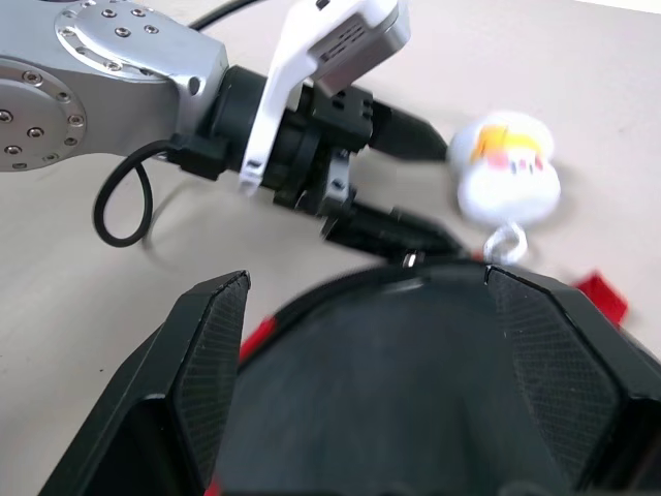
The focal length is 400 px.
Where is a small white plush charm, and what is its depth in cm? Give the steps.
Position in the image: (508, 191)
Edges: (457, 198), (557, 175)
Size in the image = √((557 - 457)² + (198 - 175)²) = 103 px
Real size ≈ 5.4 cm
Distance = focal length · real size / size in the image = 400 · 5.4 / 103 = 21.0 cm
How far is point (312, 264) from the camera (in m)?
0.21
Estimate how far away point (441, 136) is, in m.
0.25
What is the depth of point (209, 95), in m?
0.18
